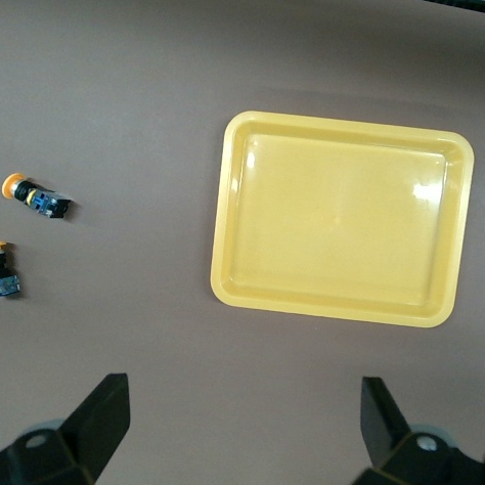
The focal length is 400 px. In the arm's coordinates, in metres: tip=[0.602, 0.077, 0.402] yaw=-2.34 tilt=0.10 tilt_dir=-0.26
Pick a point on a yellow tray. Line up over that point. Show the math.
Yellow tray: pixel (341, 218)
Spot straight below the gripper: (277, 273)
Offset right in the image ≈ 0.090 m
Offset up in the image ≈ 0.077 m
Image right, in the arm's axes = (cos(yaw), sin(yaw)) = (cos(-2.34), sin(-2.34)) = (-0.696, -0.718)
Image up, in the arm's axes = (-sin(yaw), cos(yaw)) = (0.718, -0.696)
Move = offset right · image right + offset up · image up = 0.090 · (-0.696, -0.718) + 0.077 · (0.718, -0.696) = (-0.007, -0.118) m
Target = tip + move = (0.602, 0.077) + (-0.007, -0.118) = (0.595, -0.041) m
Distance to move = √((-0.007)² + (-0.118)²) = 0.118 m
Lined up to begin with (within 0.02 m)? 0.118 ≥ 0.02, so no
